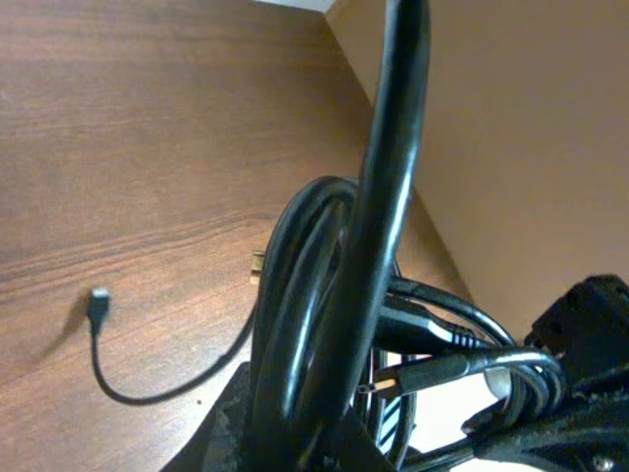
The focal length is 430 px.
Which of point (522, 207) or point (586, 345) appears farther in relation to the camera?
point (522, 207)

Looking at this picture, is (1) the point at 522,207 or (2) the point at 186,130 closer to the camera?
(2) the point at 186,130

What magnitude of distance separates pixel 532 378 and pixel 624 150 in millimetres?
709

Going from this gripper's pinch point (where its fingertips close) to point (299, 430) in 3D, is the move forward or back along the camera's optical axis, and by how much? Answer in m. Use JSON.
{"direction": "back", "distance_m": 0.026}

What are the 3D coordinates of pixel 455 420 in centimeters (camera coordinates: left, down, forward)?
(-24.1, 31.7, 74.2)

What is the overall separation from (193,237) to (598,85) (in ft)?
2.231

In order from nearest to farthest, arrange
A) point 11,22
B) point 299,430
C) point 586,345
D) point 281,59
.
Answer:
point 299,430 → point 586,345 → point 11,22 → point 281,59

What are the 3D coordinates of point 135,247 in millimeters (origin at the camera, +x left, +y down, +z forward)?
(208, 13, 483)

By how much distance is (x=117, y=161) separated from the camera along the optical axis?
19.96 inches

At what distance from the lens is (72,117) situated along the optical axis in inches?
19.31

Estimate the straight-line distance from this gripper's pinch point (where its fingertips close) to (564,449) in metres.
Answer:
0.153

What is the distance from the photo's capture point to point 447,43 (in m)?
0.836

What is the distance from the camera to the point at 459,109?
2.801 ft

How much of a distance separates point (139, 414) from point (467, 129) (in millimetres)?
755

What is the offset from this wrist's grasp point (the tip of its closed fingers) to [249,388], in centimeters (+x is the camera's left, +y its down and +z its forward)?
(0.6, -0.6, -1.8)

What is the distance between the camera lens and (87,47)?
21.16 inches

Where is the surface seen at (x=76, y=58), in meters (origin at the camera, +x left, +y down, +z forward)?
(0.304, -0.227, 0.523)

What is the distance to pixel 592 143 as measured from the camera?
2.392ft

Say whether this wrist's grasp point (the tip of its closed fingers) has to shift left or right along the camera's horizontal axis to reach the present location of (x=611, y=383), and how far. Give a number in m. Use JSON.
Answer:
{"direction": "right", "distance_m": 0.131}

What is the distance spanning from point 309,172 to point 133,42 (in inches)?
13.13

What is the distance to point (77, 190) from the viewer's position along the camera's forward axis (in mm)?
463

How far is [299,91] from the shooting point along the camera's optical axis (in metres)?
0.803

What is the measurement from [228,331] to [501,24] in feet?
2.315

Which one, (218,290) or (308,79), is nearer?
(218,290)

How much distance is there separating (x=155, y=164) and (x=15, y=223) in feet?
0.592

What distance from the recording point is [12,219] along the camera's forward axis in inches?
16.10

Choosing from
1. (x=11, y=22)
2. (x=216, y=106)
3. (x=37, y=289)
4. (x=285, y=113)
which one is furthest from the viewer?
(x=285, y=113)
